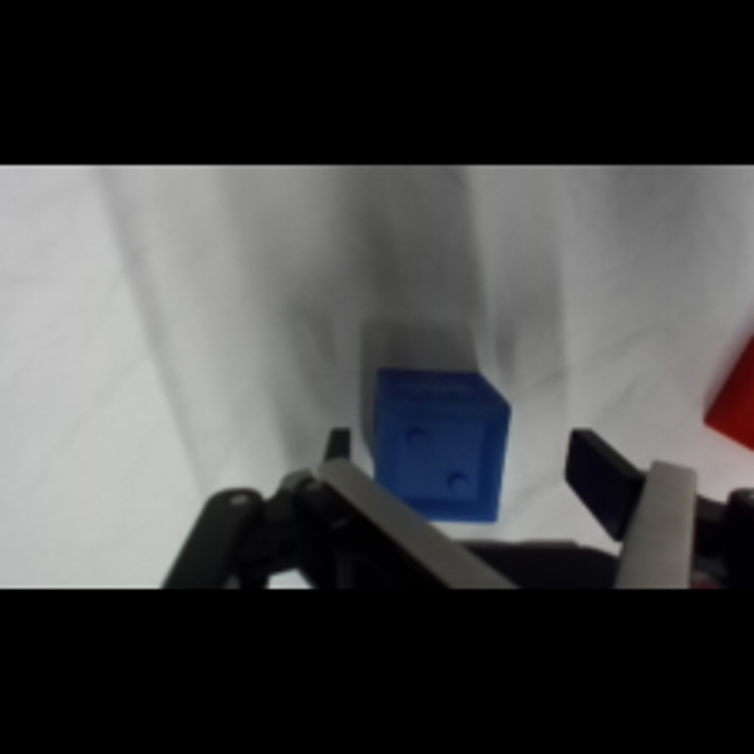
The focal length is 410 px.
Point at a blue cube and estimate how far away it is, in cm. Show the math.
Location: (442, 439)
Edges: (374, 442), (501, 450)
Span in pixels = sqrt((501 - 374)^2 + (450 - 442)^2) = 127 px
True span: about 5.5 cm
Distance from the camera = focal length * true span / span in pixels = 410 * 5.5 / 127 = 17.8 cm
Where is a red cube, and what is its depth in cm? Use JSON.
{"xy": [732, 415], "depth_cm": 21.4}
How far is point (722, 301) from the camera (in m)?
0.205
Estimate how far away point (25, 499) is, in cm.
23.8
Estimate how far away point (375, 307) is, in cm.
20.7
